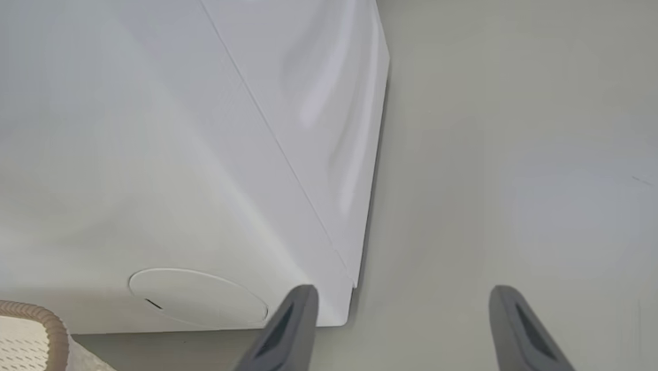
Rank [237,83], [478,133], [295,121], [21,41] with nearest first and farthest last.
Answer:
[21,41] < [237,83] < [295,121] < [478,133]

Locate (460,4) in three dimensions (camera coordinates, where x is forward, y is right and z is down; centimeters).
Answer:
(74.9, 22.4, -30.7)

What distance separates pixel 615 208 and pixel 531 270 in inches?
4.11

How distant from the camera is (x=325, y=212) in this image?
14.48 inches

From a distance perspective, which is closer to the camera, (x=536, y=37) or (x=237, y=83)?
(x=237, y=83)

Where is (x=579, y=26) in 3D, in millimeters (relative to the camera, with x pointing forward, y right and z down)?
(600, 356, -229)

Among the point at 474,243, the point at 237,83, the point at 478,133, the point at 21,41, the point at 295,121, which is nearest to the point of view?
the point at 21,41

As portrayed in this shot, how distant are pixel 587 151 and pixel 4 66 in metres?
0.47

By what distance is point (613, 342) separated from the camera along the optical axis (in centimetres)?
30.0

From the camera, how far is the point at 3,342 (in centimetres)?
37.0

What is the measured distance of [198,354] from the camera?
414 millimetres

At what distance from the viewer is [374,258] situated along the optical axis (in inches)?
17.15

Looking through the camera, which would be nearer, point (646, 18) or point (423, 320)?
point (423, 320)

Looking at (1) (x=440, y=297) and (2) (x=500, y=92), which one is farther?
(2) (x=500, y=92)

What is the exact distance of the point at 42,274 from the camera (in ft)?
1.10

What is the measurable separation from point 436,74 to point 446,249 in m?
0.31

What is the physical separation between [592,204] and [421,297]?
0.619 feet

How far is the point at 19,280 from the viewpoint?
348 mm

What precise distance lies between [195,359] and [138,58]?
313 millimetres

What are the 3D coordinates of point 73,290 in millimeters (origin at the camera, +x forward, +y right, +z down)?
(355, -196, 82)

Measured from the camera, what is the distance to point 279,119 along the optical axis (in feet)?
0.99

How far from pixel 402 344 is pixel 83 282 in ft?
0.83

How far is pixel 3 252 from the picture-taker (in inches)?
12.30
